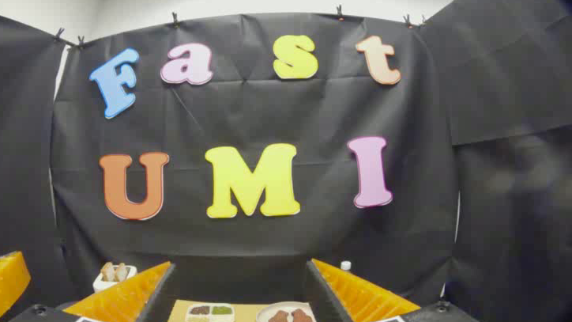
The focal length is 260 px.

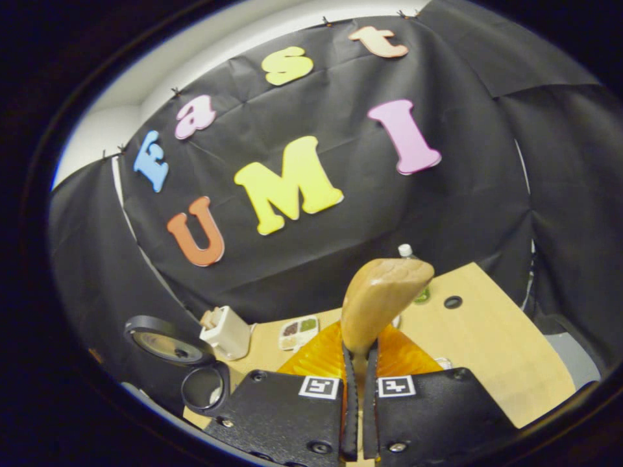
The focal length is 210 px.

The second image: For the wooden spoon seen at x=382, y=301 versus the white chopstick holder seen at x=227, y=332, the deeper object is the white chopstick holder.
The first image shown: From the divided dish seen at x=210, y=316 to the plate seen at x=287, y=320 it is 26 cm.
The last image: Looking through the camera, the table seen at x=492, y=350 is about 25 cm away.
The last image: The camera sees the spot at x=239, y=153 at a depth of 76 cm.
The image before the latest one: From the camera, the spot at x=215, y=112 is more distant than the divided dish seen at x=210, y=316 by 33 cm.
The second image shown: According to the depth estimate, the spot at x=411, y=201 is 67 cm from the camera.
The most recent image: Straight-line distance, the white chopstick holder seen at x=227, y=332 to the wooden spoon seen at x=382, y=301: 76 cm.
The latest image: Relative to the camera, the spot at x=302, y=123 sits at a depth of 69 cm.
